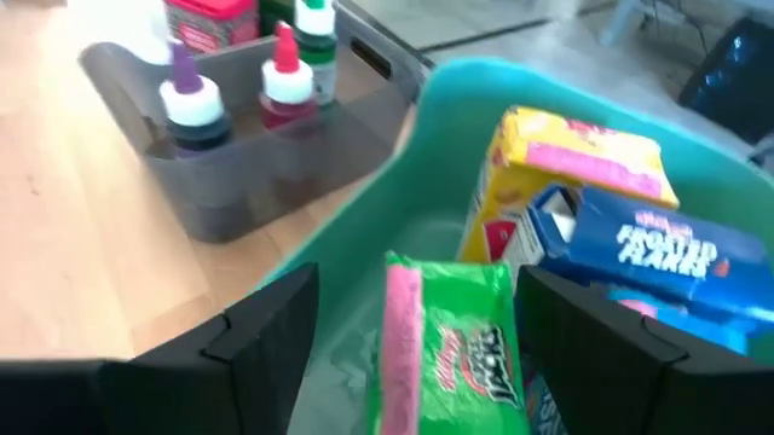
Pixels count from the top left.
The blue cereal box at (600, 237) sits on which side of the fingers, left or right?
right
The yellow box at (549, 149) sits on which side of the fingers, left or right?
right
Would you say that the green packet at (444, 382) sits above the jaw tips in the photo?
no
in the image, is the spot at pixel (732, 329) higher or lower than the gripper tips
lower
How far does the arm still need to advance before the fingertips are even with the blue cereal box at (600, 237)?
2.1 cm
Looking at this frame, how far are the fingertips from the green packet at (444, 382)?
2.7 cm
